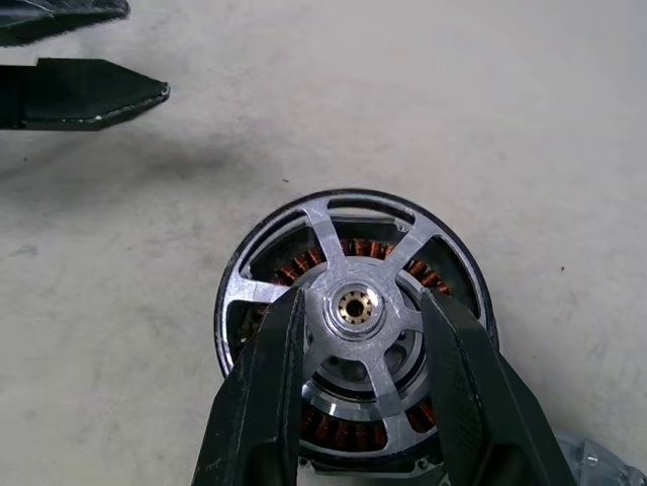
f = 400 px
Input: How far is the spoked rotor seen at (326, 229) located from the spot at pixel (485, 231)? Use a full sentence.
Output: Going straight from the spoked rotor seen at (326, 229) to the spot at pixel (485, 231) covers 3.9 inches.
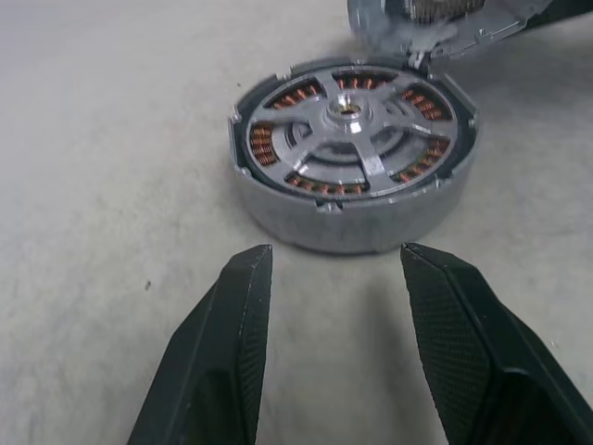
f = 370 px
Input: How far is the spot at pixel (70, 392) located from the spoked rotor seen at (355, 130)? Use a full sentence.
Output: Going straight from the spot at pixel (70, 392) to the spoked rotor seen at (355, 130) covers 5.1 inches.
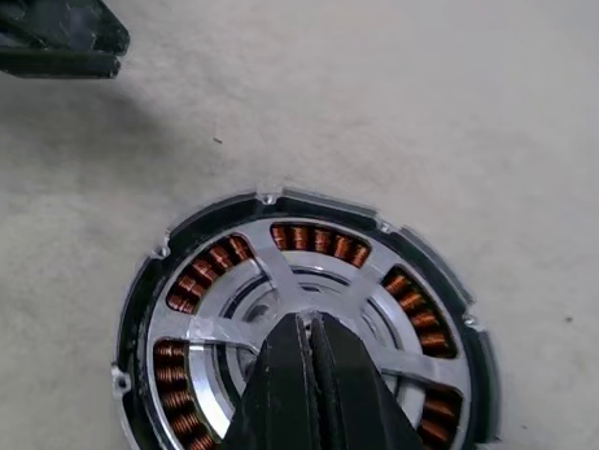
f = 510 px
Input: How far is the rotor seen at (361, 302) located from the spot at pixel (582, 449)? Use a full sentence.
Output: Going straight from the rotor seen at (361, 302) to the spot at pixel (582, 449) covers 3.3 inches.
